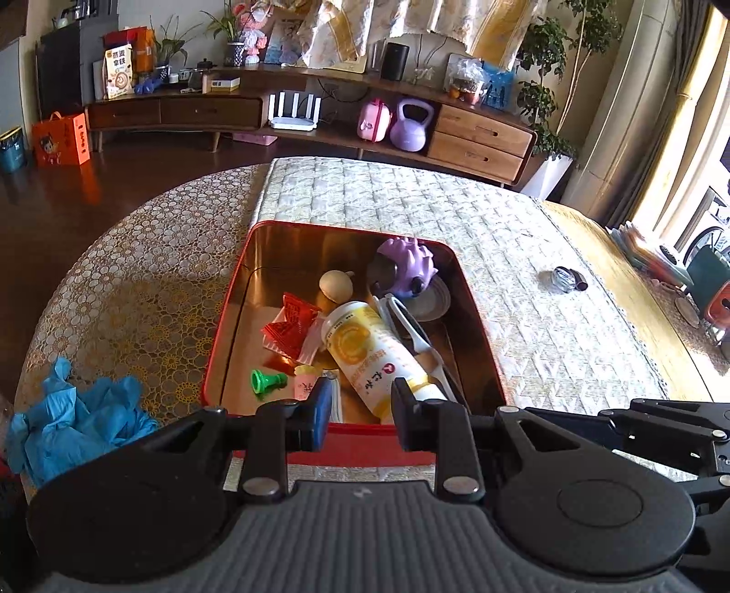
Q: How far is the yellow cloth at column 607, row 283 from where the picture was taken?
A: 0.463 metres
Q: how far away is the table at column 137, row 283 from the camera in this shot
A: 0.291 metres
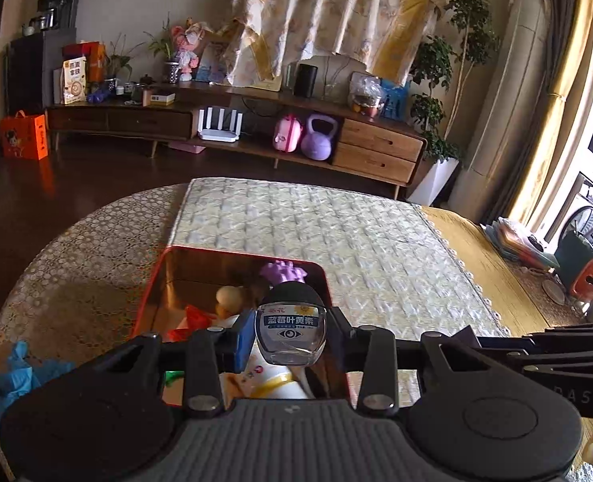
Q: How far is the red tin at column 201, row 276 from where the picture was taken?
A: 0.342 metres
Q: how far away is the surface at column 63, row 320 from the camera in this shot
A: 0.261 metres
